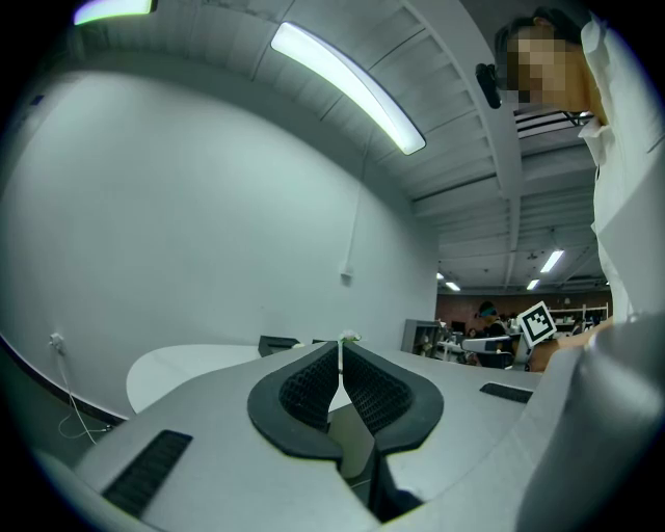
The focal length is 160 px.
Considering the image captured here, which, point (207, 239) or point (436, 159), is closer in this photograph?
point (207, 239)

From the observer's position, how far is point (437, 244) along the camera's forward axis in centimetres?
243.4

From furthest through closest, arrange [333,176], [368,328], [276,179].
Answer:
[368,328]
[333,176]
[276,179]

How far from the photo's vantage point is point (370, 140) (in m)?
1.273

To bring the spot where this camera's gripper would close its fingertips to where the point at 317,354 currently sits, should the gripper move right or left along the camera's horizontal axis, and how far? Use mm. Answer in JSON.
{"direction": "left", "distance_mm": 19}

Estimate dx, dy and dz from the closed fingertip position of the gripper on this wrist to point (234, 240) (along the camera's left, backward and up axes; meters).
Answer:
(0.551, -0.637, 0.186)

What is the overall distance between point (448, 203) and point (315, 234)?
5.540 ft

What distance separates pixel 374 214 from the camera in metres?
1.426

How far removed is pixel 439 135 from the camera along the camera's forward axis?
1.005m

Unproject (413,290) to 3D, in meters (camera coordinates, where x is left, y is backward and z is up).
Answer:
(-0.933, -1.791, -0.305)

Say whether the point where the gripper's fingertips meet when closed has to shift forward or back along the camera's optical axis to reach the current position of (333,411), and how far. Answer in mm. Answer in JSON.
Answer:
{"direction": "forward", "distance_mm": 268}

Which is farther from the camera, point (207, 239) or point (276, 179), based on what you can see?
point (276, 179)

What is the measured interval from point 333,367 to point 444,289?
5.318 metres

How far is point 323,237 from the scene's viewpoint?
3.546ft

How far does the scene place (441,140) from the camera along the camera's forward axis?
104.4 centimetres

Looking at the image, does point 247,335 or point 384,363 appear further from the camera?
point 247,335

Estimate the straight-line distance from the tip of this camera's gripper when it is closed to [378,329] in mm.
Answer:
1433

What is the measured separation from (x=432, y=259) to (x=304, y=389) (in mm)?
2655

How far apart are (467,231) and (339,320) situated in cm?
263.2

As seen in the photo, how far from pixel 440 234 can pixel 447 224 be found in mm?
335

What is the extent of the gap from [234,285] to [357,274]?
0.877 meters

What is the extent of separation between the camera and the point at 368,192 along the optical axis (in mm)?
1401

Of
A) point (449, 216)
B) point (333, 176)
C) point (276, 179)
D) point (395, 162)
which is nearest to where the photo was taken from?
point (276, 179)

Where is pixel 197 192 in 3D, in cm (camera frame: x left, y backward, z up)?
(73.1, -62.8, 38.5)

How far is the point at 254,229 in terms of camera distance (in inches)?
31.94

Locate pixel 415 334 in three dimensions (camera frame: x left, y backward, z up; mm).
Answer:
(-853, -1522, -746)

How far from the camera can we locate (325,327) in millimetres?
1047
